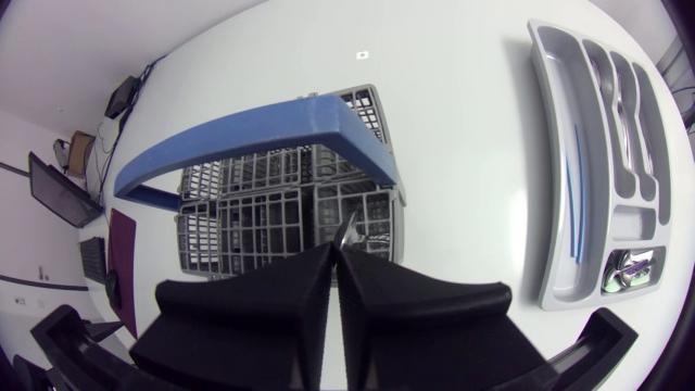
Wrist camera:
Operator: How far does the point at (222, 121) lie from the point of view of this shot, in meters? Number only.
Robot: 0.09
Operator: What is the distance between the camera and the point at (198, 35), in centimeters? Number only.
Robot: 57
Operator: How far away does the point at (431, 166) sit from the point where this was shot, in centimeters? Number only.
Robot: 27
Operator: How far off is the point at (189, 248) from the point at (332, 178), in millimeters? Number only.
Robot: 162
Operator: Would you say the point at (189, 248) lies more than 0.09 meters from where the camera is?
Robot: yep
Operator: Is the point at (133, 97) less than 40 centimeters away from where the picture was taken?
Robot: nope
